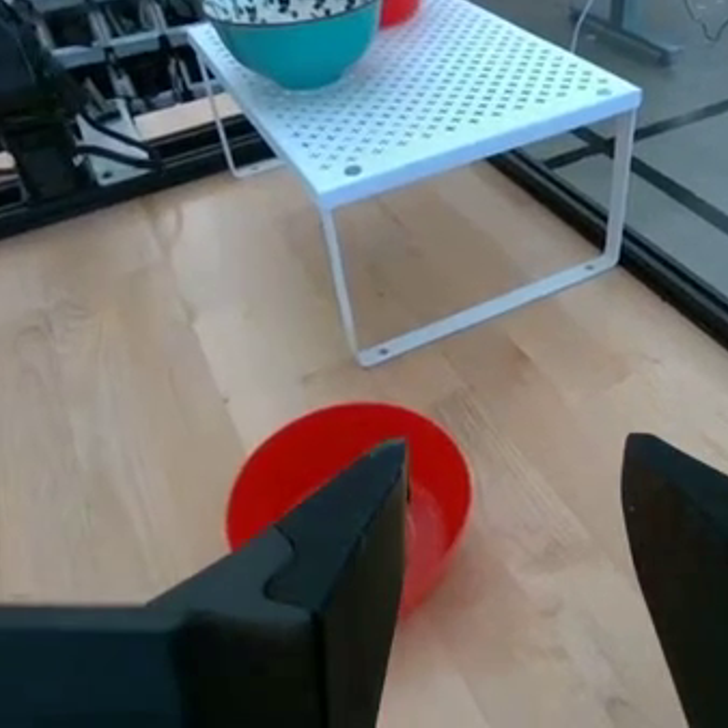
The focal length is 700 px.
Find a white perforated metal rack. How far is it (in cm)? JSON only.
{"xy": [462, 89], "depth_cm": 45.6}
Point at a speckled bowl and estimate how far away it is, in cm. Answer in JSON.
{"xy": [298, 31], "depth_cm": 42.1}
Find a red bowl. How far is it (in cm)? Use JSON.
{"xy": [313, 449], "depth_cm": 38.2}
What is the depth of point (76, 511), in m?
0.396
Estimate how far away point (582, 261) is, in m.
0.534
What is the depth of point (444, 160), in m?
0.398
